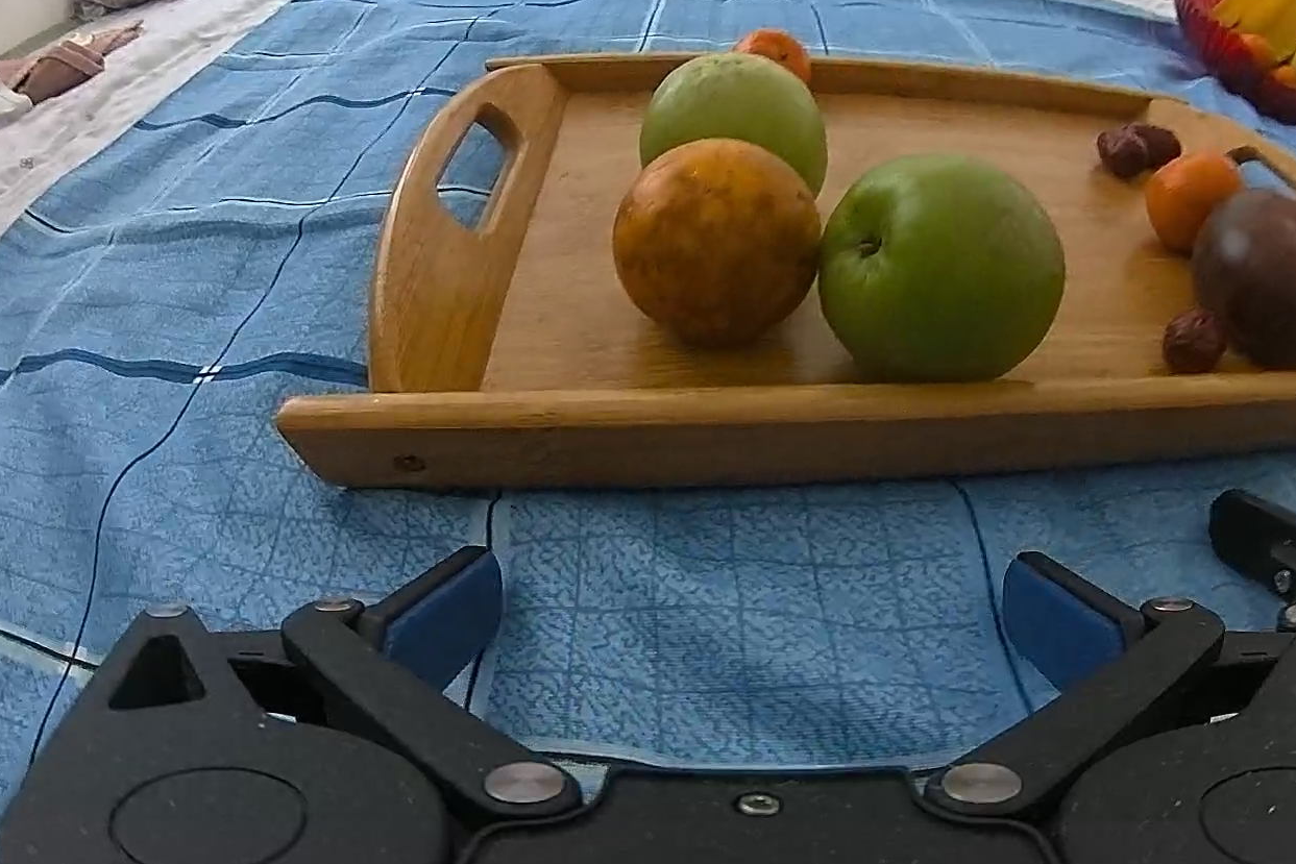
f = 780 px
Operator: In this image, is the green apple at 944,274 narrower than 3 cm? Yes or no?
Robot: no
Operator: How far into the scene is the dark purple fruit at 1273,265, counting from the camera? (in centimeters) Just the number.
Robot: 20
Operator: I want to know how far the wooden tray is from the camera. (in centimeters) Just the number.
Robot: 20
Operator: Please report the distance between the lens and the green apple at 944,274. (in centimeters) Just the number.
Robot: 16
